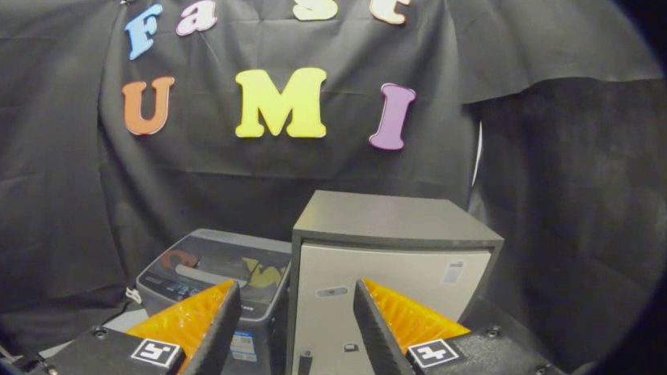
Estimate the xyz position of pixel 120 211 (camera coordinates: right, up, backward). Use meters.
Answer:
(-1.100, -0.154, -1.012)

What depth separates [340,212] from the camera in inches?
20.53

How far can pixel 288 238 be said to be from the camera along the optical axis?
3.567ft

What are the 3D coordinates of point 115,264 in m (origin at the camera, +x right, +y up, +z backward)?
(-1.169, -0.506, -0.980)

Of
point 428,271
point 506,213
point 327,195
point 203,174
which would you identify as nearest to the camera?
point 428,271

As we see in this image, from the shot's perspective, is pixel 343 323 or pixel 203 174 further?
pixel 203 174

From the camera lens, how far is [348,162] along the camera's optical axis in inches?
39.13

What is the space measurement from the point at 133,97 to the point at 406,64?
50.01 inches

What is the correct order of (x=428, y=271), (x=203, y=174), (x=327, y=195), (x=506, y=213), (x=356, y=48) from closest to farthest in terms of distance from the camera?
1. (x=428, y=271)
2. (x=327, y=195)
3. (x=506, y=213)
4. (x=356, y=48)
5. (x=203, y=174)

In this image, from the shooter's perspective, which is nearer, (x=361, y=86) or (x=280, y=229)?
(x=361, y=86)

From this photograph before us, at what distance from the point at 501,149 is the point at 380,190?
517 mm

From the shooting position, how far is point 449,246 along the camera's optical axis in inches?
15.83

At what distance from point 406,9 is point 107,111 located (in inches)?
61.10

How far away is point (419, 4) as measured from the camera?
2.732 feet

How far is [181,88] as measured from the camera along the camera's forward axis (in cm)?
93.0

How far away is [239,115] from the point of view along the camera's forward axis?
0.951 meters

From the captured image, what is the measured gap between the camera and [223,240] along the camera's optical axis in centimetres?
72.8

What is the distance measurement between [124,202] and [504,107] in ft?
5.821

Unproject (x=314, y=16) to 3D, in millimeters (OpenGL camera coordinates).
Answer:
(-54, 809, -849)

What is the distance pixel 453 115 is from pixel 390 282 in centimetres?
81.6

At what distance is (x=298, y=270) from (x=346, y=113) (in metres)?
0.727

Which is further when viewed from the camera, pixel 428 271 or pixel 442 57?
pixel 442 57

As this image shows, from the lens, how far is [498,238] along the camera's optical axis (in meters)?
0.399
